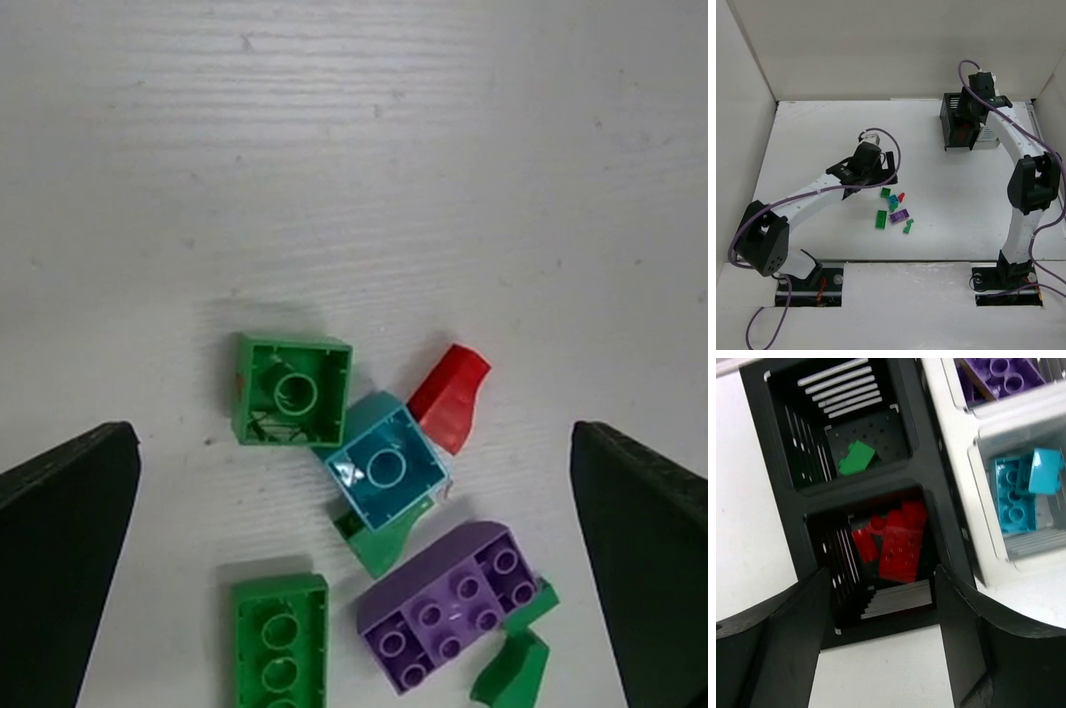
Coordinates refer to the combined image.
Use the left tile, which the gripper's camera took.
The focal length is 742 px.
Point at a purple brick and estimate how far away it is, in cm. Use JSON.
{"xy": [458, 607], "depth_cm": 25.7}
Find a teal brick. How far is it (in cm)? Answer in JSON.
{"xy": [387, 461], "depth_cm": 24.0}
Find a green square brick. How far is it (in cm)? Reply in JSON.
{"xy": [293, 391], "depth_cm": 22.6}
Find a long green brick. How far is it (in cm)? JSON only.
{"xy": [280, 669], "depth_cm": 25.1}
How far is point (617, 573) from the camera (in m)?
0.12
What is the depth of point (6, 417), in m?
0.21
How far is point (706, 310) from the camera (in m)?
0.29
